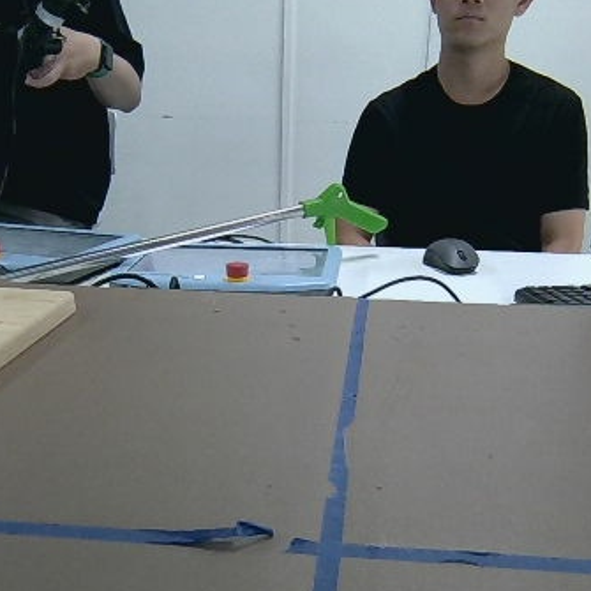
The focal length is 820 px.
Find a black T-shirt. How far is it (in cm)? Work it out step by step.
Position in the image: (473, 173)
Endpoints: (348, 157), (586, 157)
Size in pixels = 586 - 348 = 238 px
Actual size ≈ 46.4 cm
Distance from the camera = focal length × actual size / size in pixels = 820 × 46.4 / 238 = 159.9 cm
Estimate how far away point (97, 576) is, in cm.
33.8
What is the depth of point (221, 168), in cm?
256.5
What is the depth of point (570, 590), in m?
0.335
